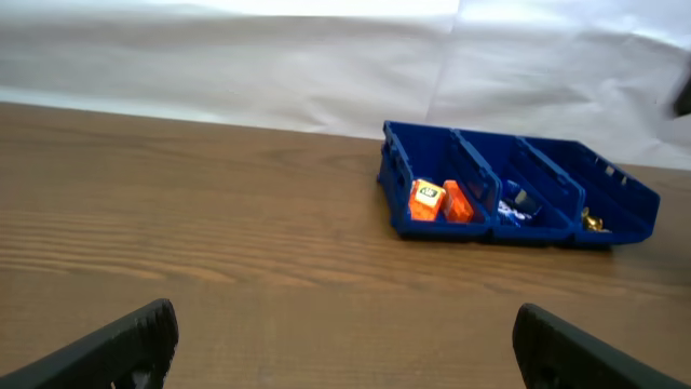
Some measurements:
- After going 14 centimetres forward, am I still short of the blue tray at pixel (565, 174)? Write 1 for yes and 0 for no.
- 1
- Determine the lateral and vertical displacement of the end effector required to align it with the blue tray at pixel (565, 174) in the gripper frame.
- The gripper should go 242 millimetres to the right and 84 millimetres down.
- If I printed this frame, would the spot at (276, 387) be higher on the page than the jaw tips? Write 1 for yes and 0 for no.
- 0.
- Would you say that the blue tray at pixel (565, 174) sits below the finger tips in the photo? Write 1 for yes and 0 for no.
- 0.
